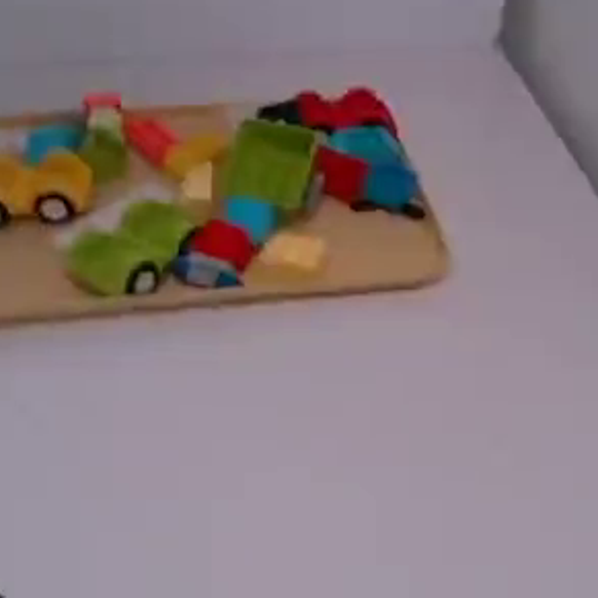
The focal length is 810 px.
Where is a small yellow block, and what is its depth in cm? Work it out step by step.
Position in the image: (296, 251)
Opposite edges: (265, 246), (324, 258)
Apparent size = √((324 − 265)² + (258 − 246)²) = 60 px
Physical size ≈ 4.4 cm
Distance from the camera = focal length × physical size / apparent size = 810 × 4.4 / 60 = 59.4 cm
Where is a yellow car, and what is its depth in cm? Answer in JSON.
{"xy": [50, 190], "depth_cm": 60.5}
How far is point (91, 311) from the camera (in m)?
0.540
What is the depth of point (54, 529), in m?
0.426
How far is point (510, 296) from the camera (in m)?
0.587
